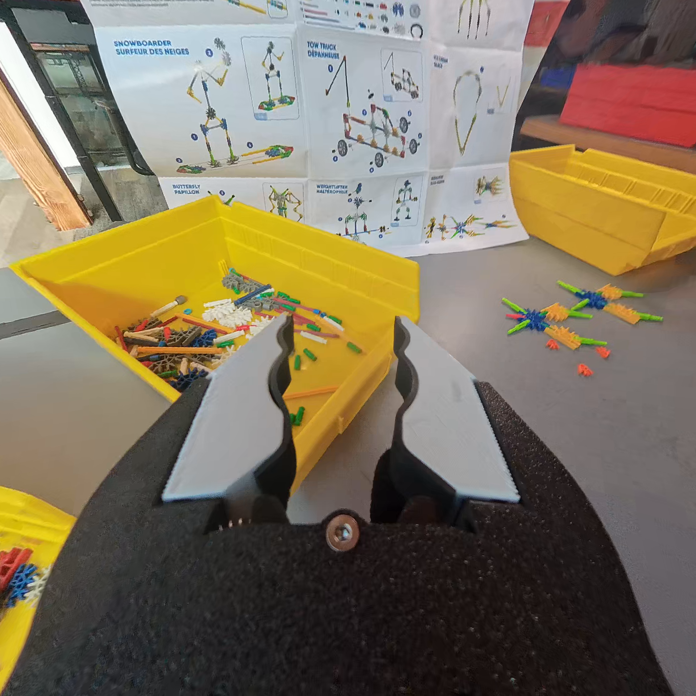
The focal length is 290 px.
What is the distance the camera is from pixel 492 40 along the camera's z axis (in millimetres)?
419

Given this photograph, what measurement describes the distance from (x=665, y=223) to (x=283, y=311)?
2.219 feet

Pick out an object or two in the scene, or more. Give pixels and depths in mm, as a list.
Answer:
- yellow bin [320,260]: 324 mm
- part-built assembly [576,312]: 375 mm

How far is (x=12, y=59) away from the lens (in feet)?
5.802

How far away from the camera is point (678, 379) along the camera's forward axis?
31.0 centimetres

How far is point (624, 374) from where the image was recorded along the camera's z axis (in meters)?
0.313

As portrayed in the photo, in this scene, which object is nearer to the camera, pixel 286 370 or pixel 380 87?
pixel 286 370

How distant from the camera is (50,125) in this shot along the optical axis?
208.2 cm

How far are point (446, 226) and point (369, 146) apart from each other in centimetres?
19.3

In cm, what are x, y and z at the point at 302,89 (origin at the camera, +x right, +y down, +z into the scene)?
(-5.2, -29.3, 33.1)

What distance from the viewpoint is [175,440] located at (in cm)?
7.3

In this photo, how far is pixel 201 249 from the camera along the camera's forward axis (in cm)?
37.2

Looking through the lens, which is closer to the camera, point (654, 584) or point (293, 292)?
point (654, 584)

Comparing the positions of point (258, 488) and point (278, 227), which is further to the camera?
point (278, 227)

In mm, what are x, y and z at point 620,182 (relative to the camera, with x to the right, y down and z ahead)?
(512, -312, 549)

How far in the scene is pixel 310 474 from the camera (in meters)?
0.235

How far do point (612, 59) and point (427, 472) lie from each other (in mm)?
1138

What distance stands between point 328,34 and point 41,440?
491 millimetres
